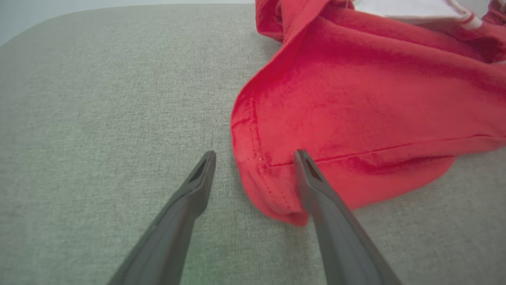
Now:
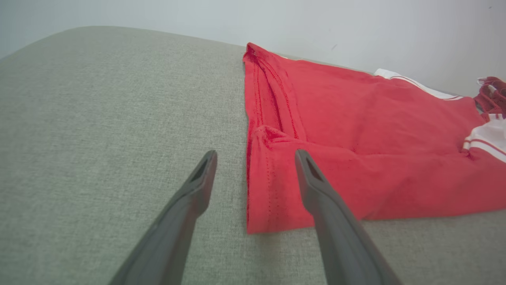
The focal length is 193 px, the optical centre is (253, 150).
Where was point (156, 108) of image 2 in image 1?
[126, 72]
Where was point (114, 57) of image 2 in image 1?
[82, 35]
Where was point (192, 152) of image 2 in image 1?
[167, 107]
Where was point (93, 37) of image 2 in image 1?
[61, 22]
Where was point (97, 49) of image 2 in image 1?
[65, 31]
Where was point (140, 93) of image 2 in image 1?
[109, 62]
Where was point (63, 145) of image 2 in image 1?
[38, 122]
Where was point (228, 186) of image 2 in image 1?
[207, 133]
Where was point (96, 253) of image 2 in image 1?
[80, 212]
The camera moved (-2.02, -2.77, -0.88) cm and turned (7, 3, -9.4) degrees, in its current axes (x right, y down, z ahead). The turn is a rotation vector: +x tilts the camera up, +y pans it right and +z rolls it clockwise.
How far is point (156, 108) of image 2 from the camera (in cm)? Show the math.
Same point in image 1: (126, 72)
Lens distortion: small
With the camera's turn undone = (126, 72) rotated by (-7, -3, 9.4) degrees = (130, 76)
Parallax in y = 76 - 108 = -32 px
Pixels from centre = 76 - 150 = -74 px
Depth = (focal length * move down - pixels from centre * move ahead) / parallax = (193 * (-2.77) - (-74) * (-0.88)) / (-32) = (-534.61 - 65.12) / (-32) = -599.73 / (-32) = 18.7 cm
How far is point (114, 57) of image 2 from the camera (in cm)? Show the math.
Same point in image 1: (82, 35)
Lens distortion: too large to triangulate
Depth by eye: about 24.0 cm
